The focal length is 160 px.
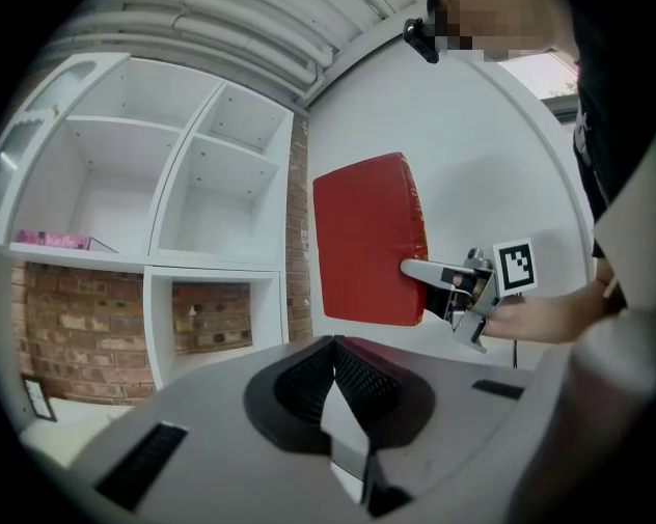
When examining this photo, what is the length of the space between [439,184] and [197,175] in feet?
2.553

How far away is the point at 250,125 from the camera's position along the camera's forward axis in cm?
49.0

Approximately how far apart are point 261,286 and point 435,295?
1.397ft

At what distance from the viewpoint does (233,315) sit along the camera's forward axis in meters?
0.538

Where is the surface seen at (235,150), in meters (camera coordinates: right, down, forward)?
(-0.251, -0.300, 0.334)

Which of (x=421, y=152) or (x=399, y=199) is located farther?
(x=421, y=152)

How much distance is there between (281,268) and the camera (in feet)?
1.280

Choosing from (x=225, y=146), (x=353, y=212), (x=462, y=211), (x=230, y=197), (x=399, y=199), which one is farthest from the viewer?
(x=230, y=197)

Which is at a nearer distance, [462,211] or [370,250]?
[370,250]

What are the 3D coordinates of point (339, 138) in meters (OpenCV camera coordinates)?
(0.065, -0.691, 0.740)

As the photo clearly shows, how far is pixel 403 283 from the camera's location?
8.65 inches

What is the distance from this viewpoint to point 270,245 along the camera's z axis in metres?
0.427

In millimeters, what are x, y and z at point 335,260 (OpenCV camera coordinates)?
(14, -2, 286)

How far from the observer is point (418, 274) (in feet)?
0.650

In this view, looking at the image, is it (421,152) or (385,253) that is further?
(421,152)

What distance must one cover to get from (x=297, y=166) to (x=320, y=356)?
1.035 m

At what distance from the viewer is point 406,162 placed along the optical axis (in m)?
0.211

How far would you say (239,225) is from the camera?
0.547 metres

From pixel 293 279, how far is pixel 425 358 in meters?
0.727

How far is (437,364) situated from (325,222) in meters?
0.271

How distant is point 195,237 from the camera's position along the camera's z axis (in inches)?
17.12

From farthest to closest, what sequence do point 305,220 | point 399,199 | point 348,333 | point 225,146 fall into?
point 305,220 > point 348,333 > point 225,146 > point 399,199

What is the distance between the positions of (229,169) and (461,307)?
644mm
